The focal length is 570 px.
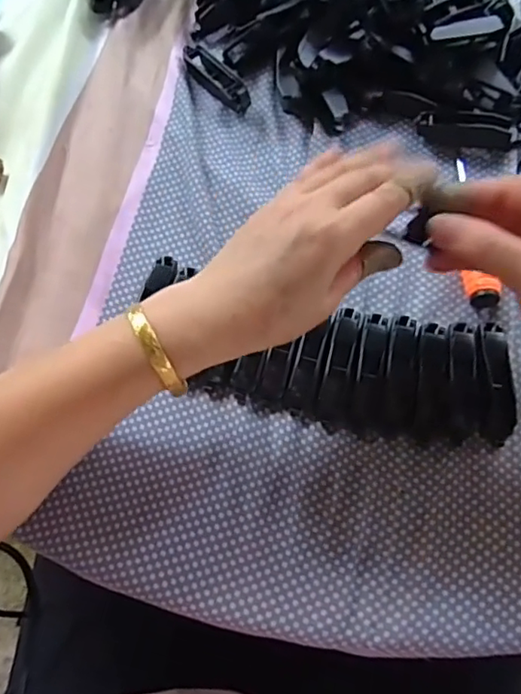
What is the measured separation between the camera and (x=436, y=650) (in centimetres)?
31.5

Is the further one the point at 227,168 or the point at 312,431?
the point at 227,168

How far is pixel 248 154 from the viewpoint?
16.95 inches

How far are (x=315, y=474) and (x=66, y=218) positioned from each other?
253 mm

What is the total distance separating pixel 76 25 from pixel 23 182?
158 millimetres

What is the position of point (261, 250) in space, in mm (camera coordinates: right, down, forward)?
(0, -47, 276)

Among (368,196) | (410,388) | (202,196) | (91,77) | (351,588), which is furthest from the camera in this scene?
(91,77)

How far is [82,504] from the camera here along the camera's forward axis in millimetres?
335

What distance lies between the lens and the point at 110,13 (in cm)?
49.1

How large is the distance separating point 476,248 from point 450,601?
19.1 cm

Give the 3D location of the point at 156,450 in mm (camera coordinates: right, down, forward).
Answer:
(-64, 64, 349)

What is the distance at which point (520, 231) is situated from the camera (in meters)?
0.288

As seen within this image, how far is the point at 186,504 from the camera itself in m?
0.337

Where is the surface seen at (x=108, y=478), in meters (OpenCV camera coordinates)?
(-0.092, 0.080, 0.341)

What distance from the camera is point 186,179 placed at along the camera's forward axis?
41.7 centimetres

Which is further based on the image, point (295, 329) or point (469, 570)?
point (469, 570)

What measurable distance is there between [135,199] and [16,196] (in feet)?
0.289

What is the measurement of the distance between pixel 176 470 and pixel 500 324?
0.743 feet

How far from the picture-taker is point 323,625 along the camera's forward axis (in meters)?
0.315

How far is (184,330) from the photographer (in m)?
0.275

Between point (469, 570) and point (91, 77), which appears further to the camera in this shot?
point (91, 77)

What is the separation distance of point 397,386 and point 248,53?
0.304 meters

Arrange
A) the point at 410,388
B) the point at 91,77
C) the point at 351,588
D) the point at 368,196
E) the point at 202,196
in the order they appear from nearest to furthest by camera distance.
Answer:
the point at 368,196
the point at 351,588
the point at 410,388
the point at 202,196
the point at 91,77
